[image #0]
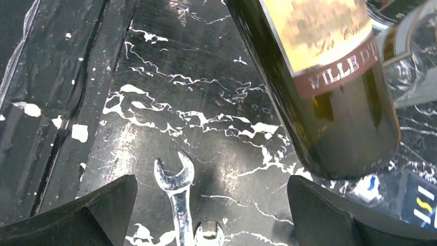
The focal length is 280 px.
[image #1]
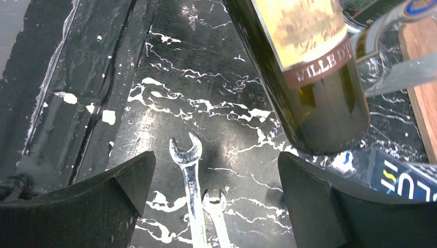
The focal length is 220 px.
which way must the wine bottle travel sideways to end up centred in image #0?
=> left
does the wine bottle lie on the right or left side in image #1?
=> right
